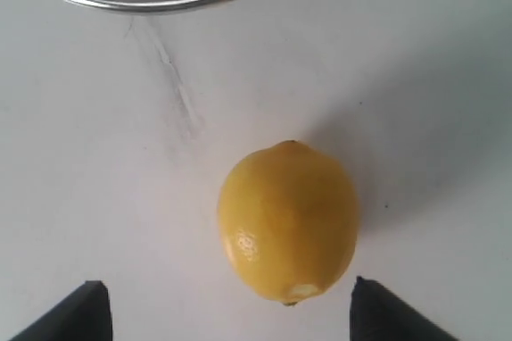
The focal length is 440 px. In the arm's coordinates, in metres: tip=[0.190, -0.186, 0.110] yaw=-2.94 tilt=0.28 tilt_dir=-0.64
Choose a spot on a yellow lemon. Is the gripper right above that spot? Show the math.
Yellow lemon: pixel (288, 221)
Where the gripper would land: (252, 261)
Gap right in the picture ≈ 0.014 m
Gap up in the picture ≈ 0.017 m
Picture right, in the arm's axes = (cos(yaw), sin(yaw)) = (cos(-2.94), sin(-2.94)) = (-0.980, -0.200)
Picture up, in the arm's axes = (-sin(yaw), cos(yaw)) = (0.200, -0.980)
Move = gap right · picture right + gap up · picture up = 0.014 · (-0.980, -0.200) + 0.017 · (0.200, -0.980) = (-0.010, -0.019) m
Target = tip + move = (0.190, -0.186) + (-0.010, -0.019) = (0.180, -0.205) m
Distance to move = √((-0.010)² + (-0.019)²) = 0.021 m
Lined up (within 0.02 m)? 0.021 ≥ 0.02, so no
